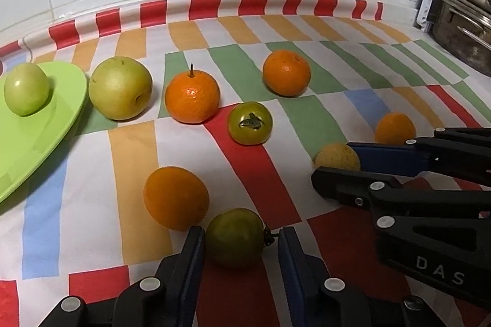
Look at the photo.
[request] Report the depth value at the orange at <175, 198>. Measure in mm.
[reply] 127 millimetres
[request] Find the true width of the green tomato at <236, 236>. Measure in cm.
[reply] 2.9 centimetres
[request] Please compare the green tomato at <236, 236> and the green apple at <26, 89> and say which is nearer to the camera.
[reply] the green tomato
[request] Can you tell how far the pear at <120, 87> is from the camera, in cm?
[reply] 17.0 centimetres
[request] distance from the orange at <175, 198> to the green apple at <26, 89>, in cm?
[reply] 18.6 centimetres
